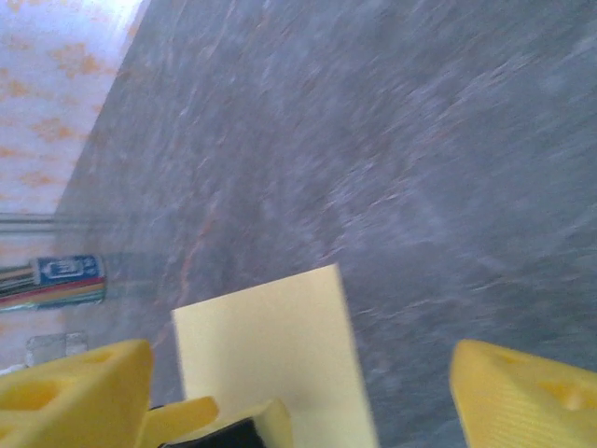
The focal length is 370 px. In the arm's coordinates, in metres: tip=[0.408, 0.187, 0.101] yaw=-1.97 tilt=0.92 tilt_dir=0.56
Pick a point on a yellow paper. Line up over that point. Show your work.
Yellow paper: at (264, 343)
Going straight down, the gripper lands at: (450, 309)
Offset right in the image ≈ -0.121 m
Offset up in the image ≈ -0.040 m
Image right, in the arm's axes = (cos(yaw), sin(yaw)) = (cos(-1.97), sin(-1.97)) = (-0.389, -0.921)
Image up, in the arm's axes = (-sin(yaw), cos(yaw)) = (0.921, -0.389)
Move = offset right * image right + offset up * image up = -0.121 * (-0.389, -0.921) + (-0.040) * (0.921, -0.389) = (0.010, 0.127) m
Target = tip + move = (0.408, 0.187) + (0.010, 0.127) = (0.418, 0.314) m
Distance to move = sqrt(0.010^2 + 0.127^2) = 0.127 m
Lined up before moving (within 0.02 m)? 0.127 >= 0.02, so no
